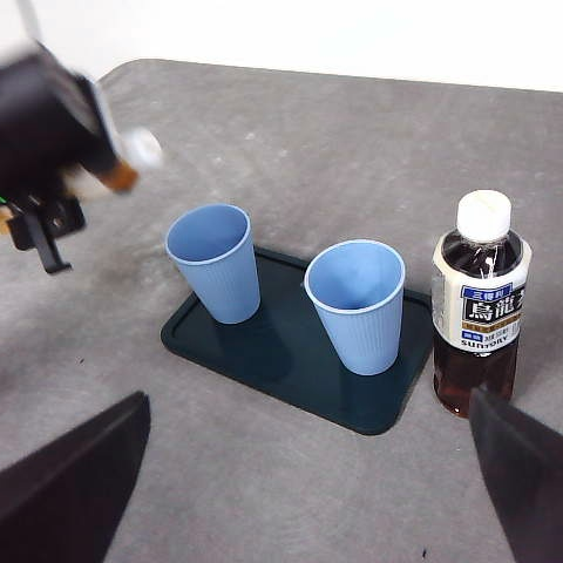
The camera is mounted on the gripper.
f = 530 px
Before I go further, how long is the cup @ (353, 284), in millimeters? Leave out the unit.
117
